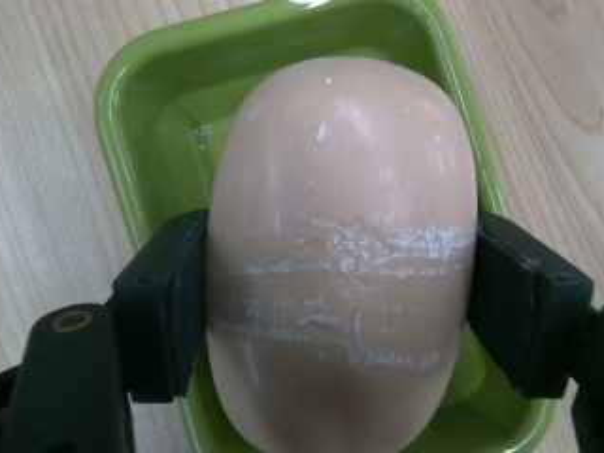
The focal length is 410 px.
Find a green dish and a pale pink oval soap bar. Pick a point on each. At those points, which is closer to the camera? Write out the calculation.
Green dish: pixel (180, 80), depth ≈ 11.4 cm
Pale pink oval soap bar: pixel (342, 218), depth ≈ 7.6 cm
Depths: 7.6 < 11.4
Closer: pale pink oval soap bar
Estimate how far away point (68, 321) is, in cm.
6.5
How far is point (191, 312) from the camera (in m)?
0.08
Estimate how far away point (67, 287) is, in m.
0.13
